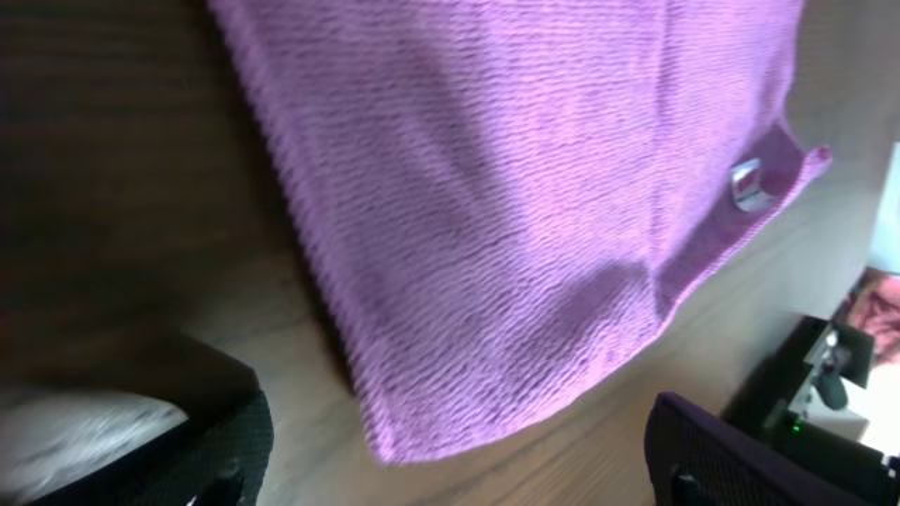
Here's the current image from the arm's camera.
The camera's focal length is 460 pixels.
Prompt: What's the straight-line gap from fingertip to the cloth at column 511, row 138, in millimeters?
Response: About 73 mm

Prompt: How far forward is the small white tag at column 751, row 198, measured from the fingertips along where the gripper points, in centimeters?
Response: About 15.2 cm

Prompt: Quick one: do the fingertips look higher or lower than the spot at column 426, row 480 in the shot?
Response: Higher

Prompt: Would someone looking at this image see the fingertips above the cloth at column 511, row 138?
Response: No

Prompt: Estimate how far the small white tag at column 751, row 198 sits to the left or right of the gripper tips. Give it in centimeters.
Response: Right 15.5 cm

